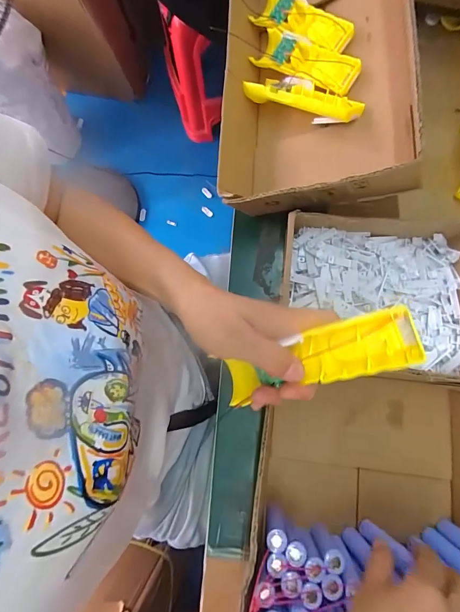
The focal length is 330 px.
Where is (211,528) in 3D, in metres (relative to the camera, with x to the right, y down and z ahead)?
(-0.016, 0.240, 0.385)

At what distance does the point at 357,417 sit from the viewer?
0.379 metres

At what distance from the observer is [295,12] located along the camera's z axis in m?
0.404

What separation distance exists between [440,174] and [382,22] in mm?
208

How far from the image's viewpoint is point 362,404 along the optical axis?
1.248ft

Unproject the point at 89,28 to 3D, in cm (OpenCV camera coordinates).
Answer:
(-44.9, -90.3, 100.9)

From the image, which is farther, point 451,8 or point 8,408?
point 451,8

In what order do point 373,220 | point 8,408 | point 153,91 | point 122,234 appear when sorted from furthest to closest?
1. point 153,91
2. point 373,220
3. point 122,234
4. point 8,408

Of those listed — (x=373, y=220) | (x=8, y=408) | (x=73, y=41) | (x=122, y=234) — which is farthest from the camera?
(x=73, y=41)

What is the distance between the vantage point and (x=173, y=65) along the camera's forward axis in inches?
43.64

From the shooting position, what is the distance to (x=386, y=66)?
0.352m

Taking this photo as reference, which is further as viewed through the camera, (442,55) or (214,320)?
(442,55)

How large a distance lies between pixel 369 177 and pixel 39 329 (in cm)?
29.7

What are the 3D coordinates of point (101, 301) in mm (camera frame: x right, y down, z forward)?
(-96, -6, 258)

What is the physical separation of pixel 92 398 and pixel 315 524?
0.277m

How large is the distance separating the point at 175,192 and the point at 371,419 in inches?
46.41

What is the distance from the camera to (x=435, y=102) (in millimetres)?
421

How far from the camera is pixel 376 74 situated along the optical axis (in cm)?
36.4

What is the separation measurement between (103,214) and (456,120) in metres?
0.480

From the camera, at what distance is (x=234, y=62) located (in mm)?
465

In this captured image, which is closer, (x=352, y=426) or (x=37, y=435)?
(x=37, y=435)

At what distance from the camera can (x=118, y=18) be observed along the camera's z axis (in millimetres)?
1113

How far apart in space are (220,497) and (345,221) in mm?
339
